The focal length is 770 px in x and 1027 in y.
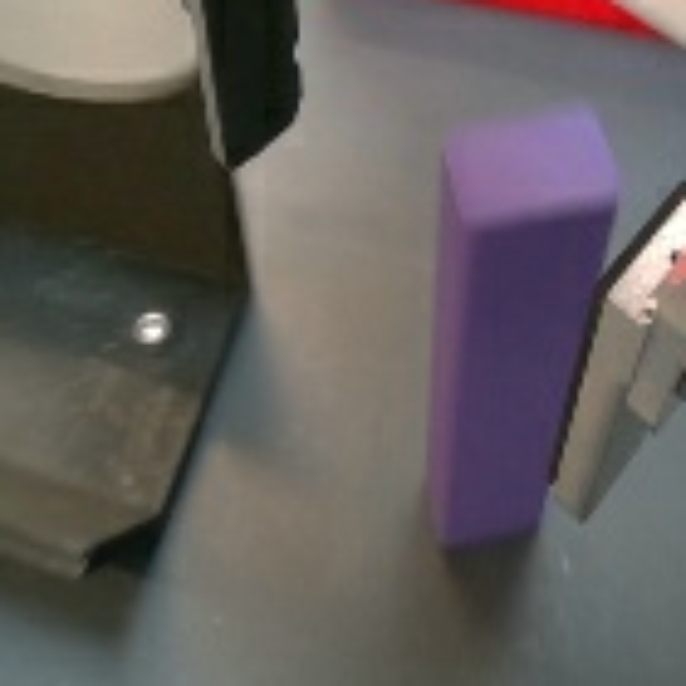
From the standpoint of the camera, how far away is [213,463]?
9.53 inches

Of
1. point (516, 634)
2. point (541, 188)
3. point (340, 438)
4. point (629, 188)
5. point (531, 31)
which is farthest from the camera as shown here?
point (531, 31)

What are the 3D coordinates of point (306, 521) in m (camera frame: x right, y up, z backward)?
(-0.011, -0.041, -0.230)

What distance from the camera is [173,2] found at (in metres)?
0.360

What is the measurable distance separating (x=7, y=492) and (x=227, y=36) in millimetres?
115

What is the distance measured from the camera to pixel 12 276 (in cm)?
27.4

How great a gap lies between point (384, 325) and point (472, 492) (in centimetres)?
7.1

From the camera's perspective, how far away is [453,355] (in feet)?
0.560

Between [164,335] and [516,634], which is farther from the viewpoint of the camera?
[164,335]

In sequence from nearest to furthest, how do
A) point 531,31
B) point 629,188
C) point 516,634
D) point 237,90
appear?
point 237,90 → point 516,634 → point 629,188 → point 531,31

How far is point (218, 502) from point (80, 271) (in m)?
0.086

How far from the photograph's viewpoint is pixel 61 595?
0.224m

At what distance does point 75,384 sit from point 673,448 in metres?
0.191

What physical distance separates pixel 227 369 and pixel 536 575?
11.2 centimetres

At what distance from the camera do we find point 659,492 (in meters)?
0.228

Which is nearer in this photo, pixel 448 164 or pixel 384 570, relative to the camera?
pixel 448 164

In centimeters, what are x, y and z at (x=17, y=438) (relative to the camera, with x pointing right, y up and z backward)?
(-10.2, -2.3, -24.2)

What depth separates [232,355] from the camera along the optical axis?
0.262m

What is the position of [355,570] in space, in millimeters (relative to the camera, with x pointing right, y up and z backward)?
(4, -50, -222)

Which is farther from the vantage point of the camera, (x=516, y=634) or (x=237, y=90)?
(x=516, y=634)

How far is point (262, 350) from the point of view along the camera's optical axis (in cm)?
26.3

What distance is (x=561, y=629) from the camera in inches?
8.24

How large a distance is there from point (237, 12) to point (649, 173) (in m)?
0.189
